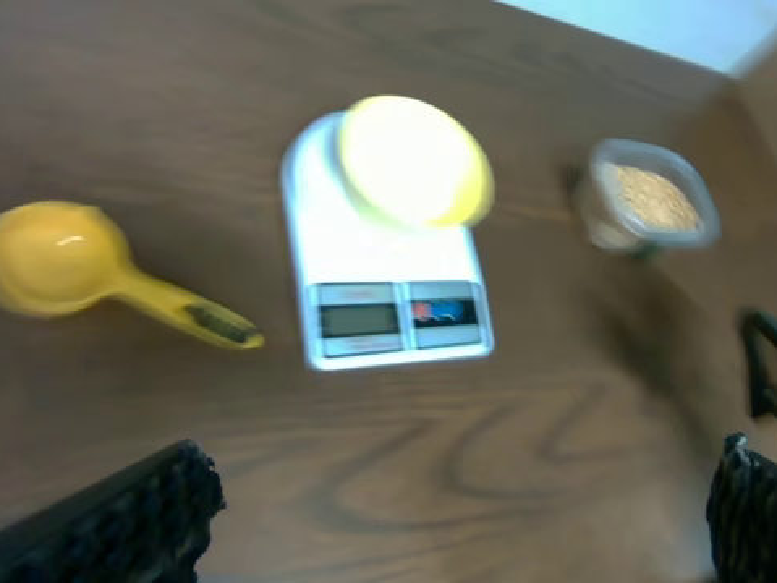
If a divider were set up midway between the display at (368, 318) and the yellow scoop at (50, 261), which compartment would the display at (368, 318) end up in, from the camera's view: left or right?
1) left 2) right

2)

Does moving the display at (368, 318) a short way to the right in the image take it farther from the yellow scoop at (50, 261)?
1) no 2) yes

2)

